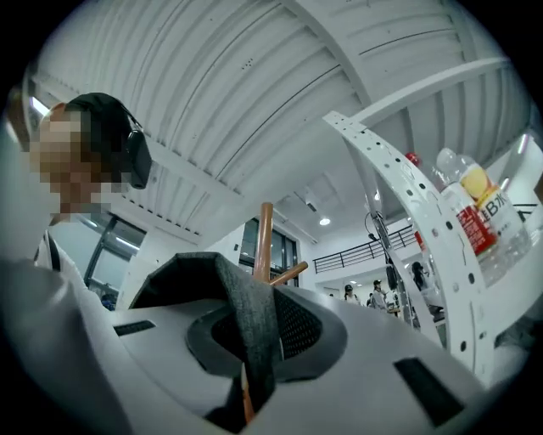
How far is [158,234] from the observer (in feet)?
7.326

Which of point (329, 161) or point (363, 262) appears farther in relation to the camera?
point (363, 262)

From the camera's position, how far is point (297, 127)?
110.1 cm

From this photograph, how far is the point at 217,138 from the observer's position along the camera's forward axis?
1188 millimetres

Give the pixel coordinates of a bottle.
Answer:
[473, 212]

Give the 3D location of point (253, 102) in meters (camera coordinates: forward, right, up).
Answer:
(0.926, -0.166, 1.083)

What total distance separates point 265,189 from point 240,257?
10.315ft

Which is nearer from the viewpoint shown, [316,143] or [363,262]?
[316,143]

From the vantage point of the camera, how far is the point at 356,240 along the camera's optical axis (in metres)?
5.207

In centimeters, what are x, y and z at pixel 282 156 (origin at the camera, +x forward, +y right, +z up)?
(136.9, 13.3, 72.0)

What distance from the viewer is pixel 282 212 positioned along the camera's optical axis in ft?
17.812

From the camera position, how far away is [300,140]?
1207 mm

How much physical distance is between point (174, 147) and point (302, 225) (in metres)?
5.701

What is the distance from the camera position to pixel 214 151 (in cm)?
131.0

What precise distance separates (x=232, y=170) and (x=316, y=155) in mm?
1039

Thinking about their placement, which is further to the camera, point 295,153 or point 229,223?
point 229,223

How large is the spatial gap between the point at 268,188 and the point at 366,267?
18.594ft

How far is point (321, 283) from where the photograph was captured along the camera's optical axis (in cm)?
569.8
